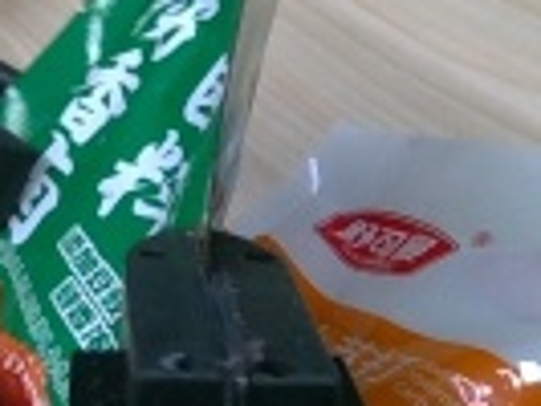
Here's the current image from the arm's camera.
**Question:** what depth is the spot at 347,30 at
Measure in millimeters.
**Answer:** 342

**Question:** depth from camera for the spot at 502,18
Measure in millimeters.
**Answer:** 338

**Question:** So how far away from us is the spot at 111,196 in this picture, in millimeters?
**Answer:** 174

